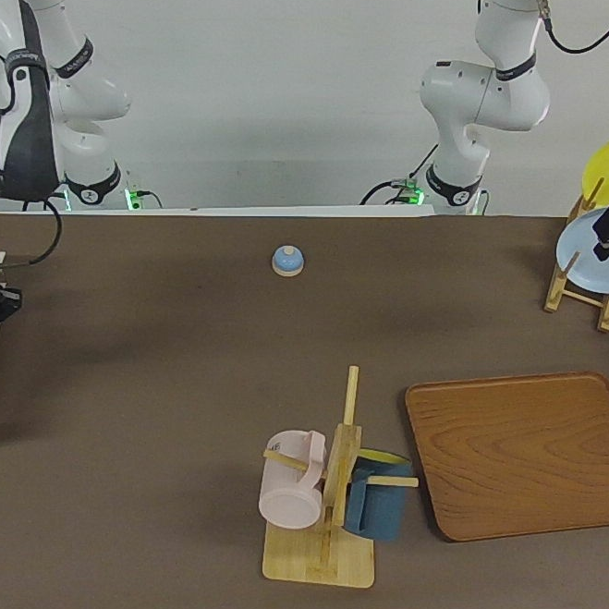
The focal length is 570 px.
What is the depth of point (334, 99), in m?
1.709
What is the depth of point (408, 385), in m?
0.998
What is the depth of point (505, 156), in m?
1.914
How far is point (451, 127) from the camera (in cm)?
118.4
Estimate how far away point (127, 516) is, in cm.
86.4
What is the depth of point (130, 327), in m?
1.068
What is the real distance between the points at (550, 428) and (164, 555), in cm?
65.6
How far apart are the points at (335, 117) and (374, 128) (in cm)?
13.8
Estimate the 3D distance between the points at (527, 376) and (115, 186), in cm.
95.6
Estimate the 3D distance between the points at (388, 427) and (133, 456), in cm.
42.4
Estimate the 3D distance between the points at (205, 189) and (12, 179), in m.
1.364
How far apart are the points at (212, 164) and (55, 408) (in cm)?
116.2
